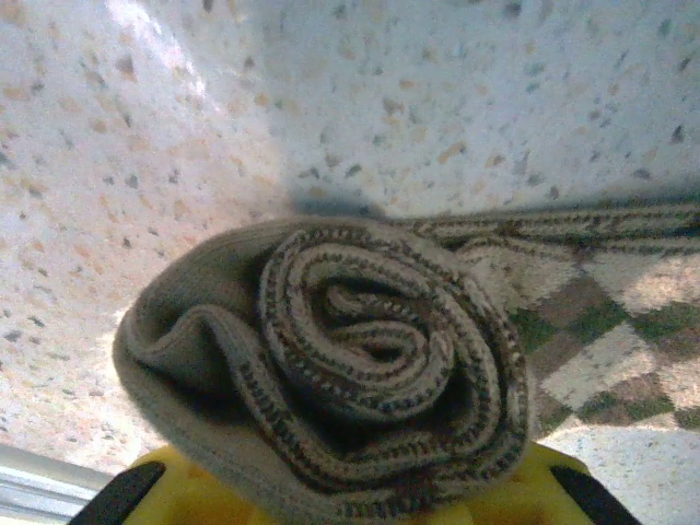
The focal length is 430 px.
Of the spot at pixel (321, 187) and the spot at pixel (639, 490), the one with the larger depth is the spot at pixel (639, 490).
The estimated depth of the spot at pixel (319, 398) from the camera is 2.5 in.
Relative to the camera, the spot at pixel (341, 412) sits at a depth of 2.5 in.
